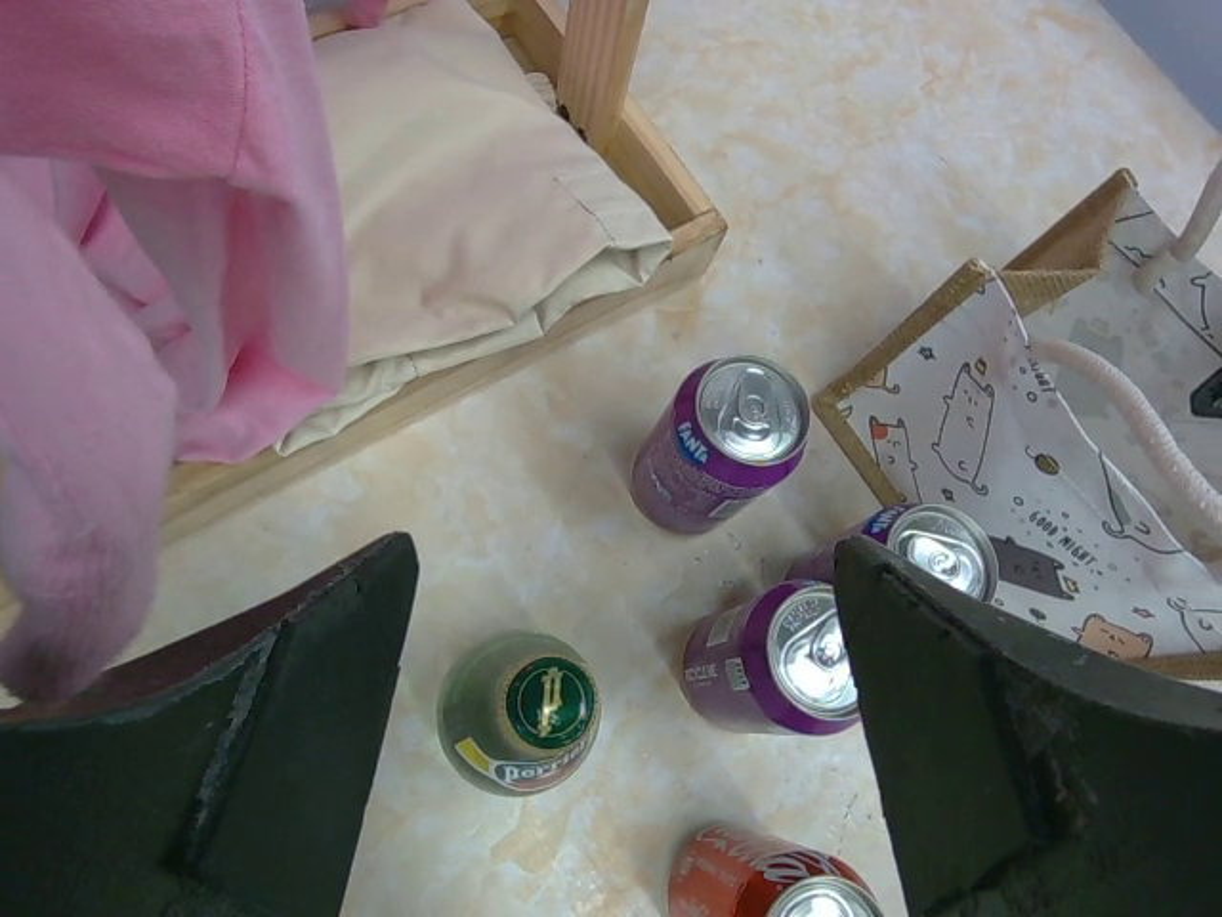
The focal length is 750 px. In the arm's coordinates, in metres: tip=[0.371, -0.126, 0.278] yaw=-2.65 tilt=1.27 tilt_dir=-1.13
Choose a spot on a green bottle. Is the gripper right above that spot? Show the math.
Green bottle: pixel (520, 711)
Spot straight below the gripper: (558, 686)
Gap right in the image ~ -0.019 m
Gap up in the image ~ -0.025 m
Image right, in the arm's axes = (cos(yaw), sin(yaw)) = (cos(-2.65), sin(-2.65)) = (-0.882, -0.472)
Image up, in the arm's axes = (-sin(yaw), cos(yaw)) = (0.472, -0.882)
Move = gap right * image right + gap up * image up = -0.019 * (-0.882, -0.472) + (-0.025) * (0.472, -0.882) = (0.005, 0.031) m
New position = tip + move = (0.371, -0.126) + (0.005, 0.031) = (0.376, -0.095) m
Length of the move = sqrt(0.005**2 + 0.031**2) = 0.031 m
Lined up (within 0.02 m)? 0.031 >= 0.02, so no
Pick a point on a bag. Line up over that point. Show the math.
Bag: pixel (948, 415)
Spot straight below the gripper: (558, 686)
Gap right in the image ~ 0.189 m
Gap up in the image ~ 0.126 m
Image right, in the arm's axes = (cos(yaw), sin(yaw)) = (cos(-2.65), sin(-2.65)) = (-0.882, -0.472)
Image up, in the arm's axes = (-sin(yaw), cos(yaw)) = (0.472, -0.882)
Move = gap right * image right + gap up * image up = 0.189 * (-0.882, -0.472) + 0.126 * (0.472, -0.882) = (-0.107, -0.200) m
New position = tip + move = (0.371, -0.126) + (-0.107, -0.200) = (0.264, -0.326) m
Length of the move = sqrt((-0.107)**2 + (-0.200)**2) = 0.227 m
Lined up before the move (within 0.02 m)? 0.227 >= 0.02, so no
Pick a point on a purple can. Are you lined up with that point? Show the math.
Purple can: pixel (766, 663)
Spot straight below the gripper: (558, 686)
Gap right in the image ~ 0.078 m
Gap up in the image ~ -0.001 m
Image right, in the arm's axes = (cos(yaw), sin(yaw)) = (cos(-2.65), sin(-2.65)) = (-0.882, -0.472)
Image up, in the arm's axes = (-sin(yaw), cos(yaw)) = (0.472, -0.882)
Move = gap right * image right + gap up * image up = 0.078 * (-0.882, -0.472) + (-0.001) * (0.472, -0.882) = (-0.069, -0.036) m
New position = tip + move = (0.371, -0.126) + (-0.069, -0.036) = (0.302, -0.162) m
Length of the move = sqrt((-0.069)**2 + (-0.036)**2) = 0.078 m
Lined up (within 0.02 m)? 0.078 >= 0.02, so no
